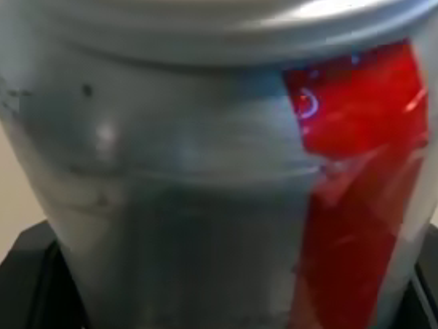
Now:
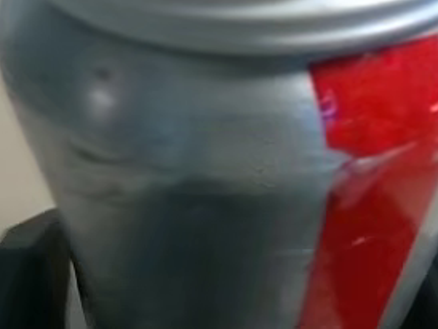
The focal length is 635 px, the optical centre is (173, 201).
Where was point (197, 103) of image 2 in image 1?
moved
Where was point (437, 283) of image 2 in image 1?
on the gripper
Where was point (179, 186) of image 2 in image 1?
moved
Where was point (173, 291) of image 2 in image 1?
on the gripper
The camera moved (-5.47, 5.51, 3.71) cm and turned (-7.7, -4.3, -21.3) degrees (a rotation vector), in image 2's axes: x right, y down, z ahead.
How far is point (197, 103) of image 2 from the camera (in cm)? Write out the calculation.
Match in image 1: it moved, so can't triangulate
Depth ≈ 5.7 cm
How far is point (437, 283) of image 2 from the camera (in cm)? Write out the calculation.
Match in image 1: it moves with the camera, so can't triangulate
Depth ≈ 8.6 cm
